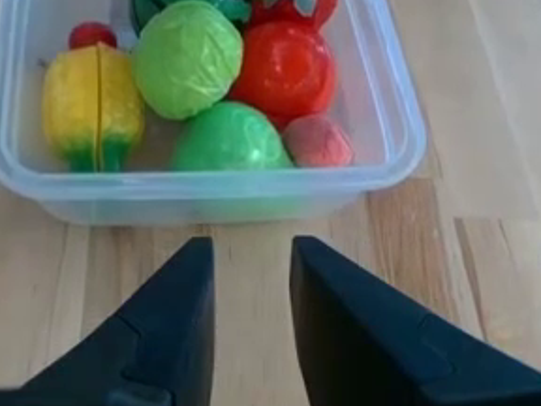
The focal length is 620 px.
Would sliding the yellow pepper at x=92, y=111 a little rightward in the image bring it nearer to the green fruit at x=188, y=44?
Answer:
yes
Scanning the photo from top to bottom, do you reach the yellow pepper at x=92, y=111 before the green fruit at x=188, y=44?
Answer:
no
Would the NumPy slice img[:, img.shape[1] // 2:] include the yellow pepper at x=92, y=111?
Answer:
no
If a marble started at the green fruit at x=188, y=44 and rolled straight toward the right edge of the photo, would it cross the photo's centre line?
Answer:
yes
